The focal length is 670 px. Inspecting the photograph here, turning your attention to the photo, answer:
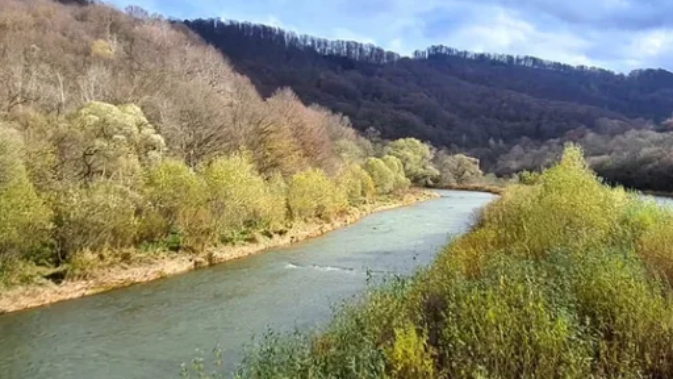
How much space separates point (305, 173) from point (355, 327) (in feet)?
123

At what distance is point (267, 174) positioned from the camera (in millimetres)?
49890

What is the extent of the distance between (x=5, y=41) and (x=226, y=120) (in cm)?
3406

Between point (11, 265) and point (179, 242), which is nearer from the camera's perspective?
point (11, 265)

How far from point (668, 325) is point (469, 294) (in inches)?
126

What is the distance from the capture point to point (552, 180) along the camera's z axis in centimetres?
2386

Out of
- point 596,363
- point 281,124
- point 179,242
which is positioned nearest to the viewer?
point 596,363

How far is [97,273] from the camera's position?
2468cm

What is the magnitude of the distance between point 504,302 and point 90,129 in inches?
1128

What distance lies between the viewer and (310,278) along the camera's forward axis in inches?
1031

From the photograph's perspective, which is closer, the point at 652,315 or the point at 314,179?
the point at 652,315

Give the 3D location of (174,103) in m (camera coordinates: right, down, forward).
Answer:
(-11.32, -5.86, 48.93)

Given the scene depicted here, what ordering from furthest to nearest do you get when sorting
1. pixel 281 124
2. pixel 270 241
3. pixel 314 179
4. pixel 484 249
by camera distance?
1. pixel 281 124
2. pixel 314 179
3. pixel 270 241
4. pixel 484 249

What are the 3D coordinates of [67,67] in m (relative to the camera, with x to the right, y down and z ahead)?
(-25.30, -11.20, 66.65)

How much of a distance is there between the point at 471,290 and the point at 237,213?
2524 cm

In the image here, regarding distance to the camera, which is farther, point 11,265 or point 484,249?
point 11,265

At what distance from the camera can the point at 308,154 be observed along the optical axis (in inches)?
2403

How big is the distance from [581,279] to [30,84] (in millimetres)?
50688

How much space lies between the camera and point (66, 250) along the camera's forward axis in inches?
1001

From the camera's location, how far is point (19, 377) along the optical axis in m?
14.3

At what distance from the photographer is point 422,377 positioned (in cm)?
842

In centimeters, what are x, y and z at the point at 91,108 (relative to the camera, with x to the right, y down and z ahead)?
(-1230, -392, 3526)

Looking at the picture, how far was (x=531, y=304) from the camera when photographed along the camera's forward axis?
9.55 metres
